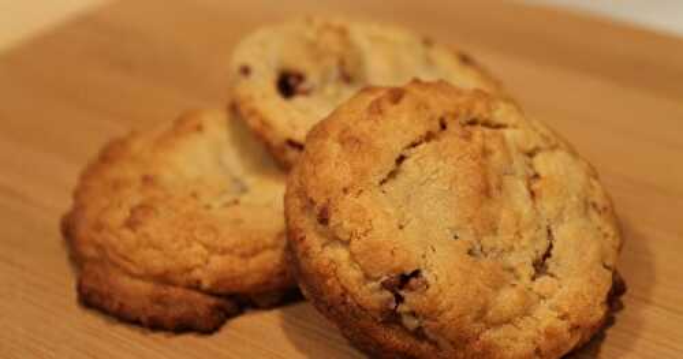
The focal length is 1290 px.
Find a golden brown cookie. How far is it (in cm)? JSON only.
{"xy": [331, 73], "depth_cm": 36.3}
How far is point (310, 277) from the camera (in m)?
0.306
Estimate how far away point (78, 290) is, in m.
0.335
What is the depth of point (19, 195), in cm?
37.5
